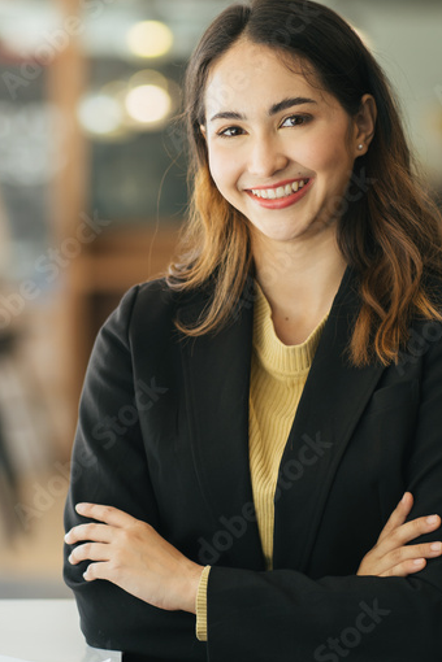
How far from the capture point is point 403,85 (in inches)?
337

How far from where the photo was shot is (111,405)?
2.00 metres

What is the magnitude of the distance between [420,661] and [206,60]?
96 centimetres

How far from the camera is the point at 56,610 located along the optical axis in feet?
6.72

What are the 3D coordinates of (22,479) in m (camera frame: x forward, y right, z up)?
(8.17, -1.21, -0.91)

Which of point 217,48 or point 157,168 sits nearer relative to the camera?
point 217,48

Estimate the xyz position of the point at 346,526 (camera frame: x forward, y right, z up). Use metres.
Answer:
(1.89, 0.17, -0.27)

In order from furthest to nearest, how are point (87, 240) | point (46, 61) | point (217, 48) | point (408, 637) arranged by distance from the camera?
point (46, 61), point (87, 240), point (217, 48), point (408, 637)

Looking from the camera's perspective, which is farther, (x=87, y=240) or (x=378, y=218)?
(x=87, y=240)

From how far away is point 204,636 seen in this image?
5.71ft

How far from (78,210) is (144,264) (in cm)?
53

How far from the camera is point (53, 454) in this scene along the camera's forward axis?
8.61 m

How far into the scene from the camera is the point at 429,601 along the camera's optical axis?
1.73 metres

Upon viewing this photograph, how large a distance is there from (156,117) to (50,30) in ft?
4.16

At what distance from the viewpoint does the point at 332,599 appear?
1712 mm

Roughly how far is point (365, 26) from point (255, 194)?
285 inches

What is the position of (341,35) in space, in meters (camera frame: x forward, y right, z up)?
(2.01, 0.18, 0.44)

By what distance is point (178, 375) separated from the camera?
2024 mm

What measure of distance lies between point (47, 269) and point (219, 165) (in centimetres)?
778

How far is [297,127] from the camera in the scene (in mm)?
1977

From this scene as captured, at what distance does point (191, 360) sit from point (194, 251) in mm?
258

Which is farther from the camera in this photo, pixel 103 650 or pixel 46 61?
pixel 46 61

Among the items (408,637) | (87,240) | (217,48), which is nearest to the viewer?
(408,637)
